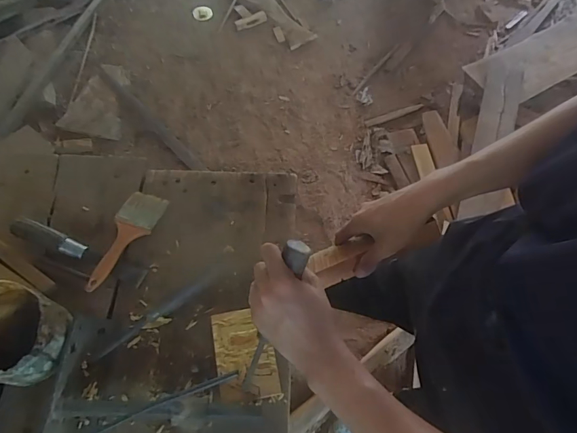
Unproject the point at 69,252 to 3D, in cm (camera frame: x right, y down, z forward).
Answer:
(-35.1, 5.7, 64.4)

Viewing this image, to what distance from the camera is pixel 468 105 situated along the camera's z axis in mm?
1961

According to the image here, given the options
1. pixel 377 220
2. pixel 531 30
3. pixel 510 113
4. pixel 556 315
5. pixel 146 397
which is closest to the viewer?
pixel 556 315

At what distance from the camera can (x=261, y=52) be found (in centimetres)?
212.5

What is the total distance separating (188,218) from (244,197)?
0.10 m

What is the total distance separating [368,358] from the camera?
1.28 metres

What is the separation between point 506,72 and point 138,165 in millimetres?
1871

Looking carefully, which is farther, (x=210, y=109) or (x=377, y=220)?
(x=210, y=109)

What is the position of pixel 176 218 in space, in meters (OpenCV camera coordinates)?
(-0.192, 0.004, 0.691)

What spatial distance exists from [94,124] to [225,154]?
0.61 m

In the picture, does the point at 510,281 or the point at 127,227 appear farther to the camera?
the point at 127,227

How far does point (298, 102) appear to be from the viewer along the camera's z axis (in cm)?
201.1

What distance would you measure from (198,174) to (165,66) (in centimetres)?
152.2

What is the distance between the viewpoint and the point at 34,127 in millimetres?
1710

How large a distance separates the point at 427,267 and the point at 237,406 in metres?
0.34

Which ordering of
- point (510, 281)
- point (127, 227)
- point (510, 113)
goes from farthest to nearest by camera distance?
point (510, 113) > point (127, 227) > point (510, 281)

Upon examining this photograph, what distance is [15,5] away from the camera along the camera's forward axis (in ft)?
6.36

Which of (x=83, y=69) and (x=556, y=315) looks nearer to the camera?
(x=556, y=315)

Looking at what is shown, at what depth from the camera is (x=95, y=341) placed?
594mm

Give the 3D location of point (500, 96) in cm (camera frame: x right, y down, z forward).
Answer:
(98.1, -55.7, 185.7)

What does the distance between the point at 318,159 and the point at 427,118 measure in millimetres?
551

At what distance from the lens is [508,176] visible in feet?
1.49

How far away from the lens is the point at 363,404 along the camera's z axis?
0.38m
